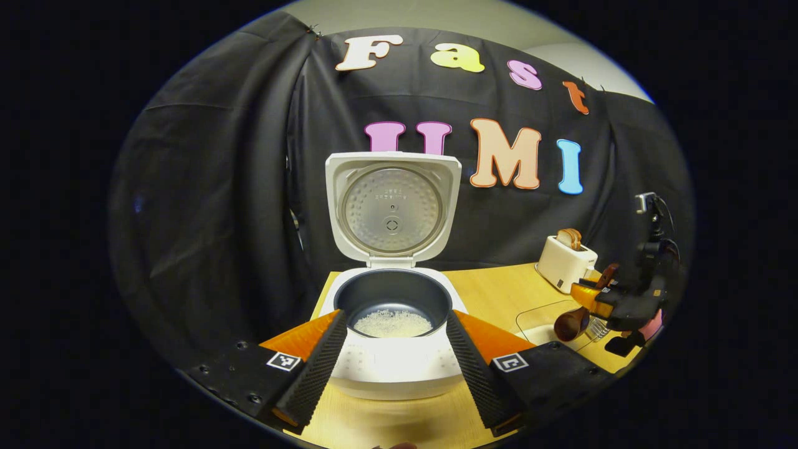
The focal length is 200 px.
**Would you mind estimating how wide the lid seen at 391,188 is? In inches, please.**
Width-wise, the lid seen at 391,188 comes in at 8.8 in.

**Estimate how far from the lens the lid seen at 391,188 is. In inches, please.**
In this image, the depth of the lid seen at 391,188 is roughly 12.8 in.

